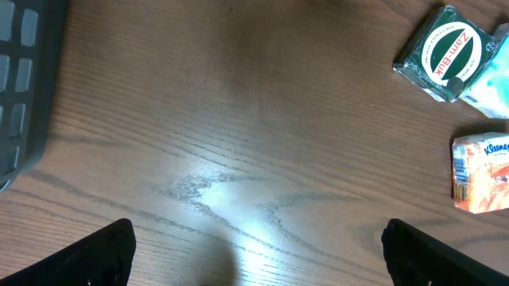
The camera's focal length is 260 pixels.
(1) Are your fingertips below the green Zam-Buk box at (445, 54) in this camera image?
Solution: Yes.
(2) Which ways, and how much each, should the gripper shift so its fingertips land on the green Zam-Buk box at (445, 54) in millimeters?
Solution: Right by 172 mm, up by 43 mm, forward by 173 mm.
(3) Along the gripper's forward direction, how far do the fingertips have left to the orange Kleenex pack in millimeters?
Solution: About 140 mm.
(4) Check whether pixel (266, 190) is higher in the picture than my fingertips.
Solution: Yes.
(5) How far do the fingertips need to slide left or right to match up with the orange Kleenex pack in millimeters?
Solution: Right by 219 mm.
